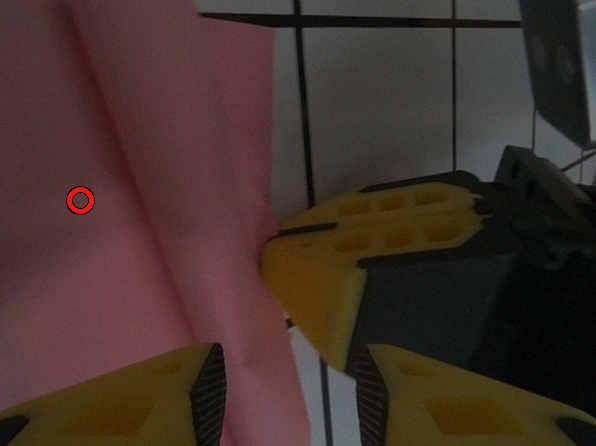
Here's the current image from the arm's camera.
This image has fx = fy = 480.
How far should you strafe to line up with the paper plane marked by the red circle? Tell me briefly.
5cm to the left, approximately.
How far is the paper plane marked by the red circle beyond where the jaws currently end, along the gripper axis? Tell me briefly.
About 3cm, forward only.
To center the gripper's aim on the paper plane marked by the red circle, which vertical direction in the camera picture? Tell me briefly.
Up in the wrist-cam view.
